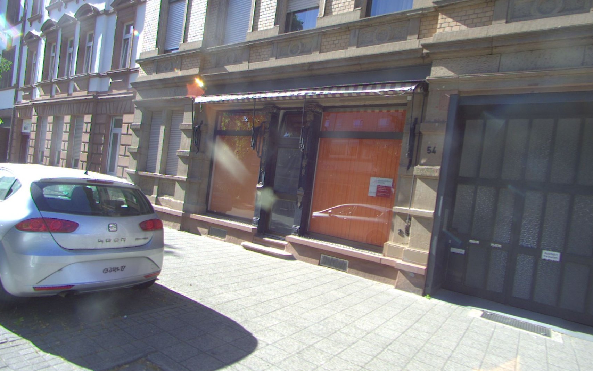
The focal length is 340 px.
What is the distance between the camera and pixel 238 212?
981 cm

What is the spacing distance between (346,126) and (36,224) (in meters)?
6.17

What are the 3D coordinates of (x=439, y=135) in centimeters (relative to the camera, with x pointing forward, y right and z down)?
(615, 257, -87)

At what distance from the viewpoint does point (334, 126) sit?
26.9 ft

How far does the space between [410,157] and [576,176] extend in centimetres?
270

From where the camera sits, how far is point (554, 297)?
18.5ft

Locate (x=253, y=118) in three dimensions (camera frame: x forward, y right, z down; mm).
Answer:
(9794, -1219, -1814)

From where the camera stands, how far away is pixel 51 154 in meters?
16.2

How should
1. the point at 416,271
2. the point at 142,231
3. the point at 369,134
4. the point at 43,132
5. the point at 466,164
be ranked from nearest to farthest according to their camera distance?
the point at 142,231, the point at 416,271, the point at 466,164, the point at 369,134, the point at 43,132

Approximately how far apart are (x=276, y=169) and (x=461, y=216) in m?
4.63

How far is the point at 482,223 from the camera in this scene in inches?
251

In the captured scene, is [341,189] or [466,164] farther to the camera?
[341,189]

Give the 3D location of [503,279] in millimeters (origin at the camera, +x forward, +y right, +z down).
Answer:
(6114, 3789, 1655)

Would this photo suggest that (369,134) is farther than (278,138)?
No

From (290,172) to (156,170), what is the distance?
5.32 metres

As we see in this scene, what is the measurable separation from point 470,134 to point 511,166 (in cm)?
97

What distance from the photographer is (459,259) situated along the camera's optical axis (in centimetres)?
655

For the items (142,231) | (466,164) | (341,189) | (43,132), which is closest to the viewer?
(142,231)

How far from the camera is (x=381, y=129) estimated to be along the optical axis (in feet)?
24.7

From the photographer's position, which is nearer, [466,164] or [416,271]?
[416,271]

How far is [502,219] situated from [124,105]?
1258 cm

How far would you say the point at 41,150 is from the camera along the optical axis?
56.9 ft

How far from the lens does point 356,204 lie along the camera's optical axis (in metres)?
7.68
